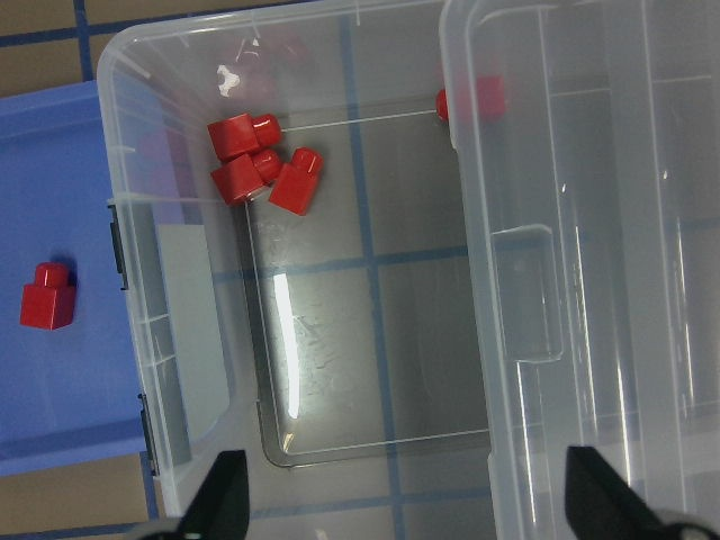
Estimate the camera's range to the surface at [314, 169].
Answer: 45.8 centimeters
i need the depth for the surface at [88, 306]
Answer: 49.6 centimeters
Depth to the blocks at [258, 164], please.
Answer: 45.1 centimeters
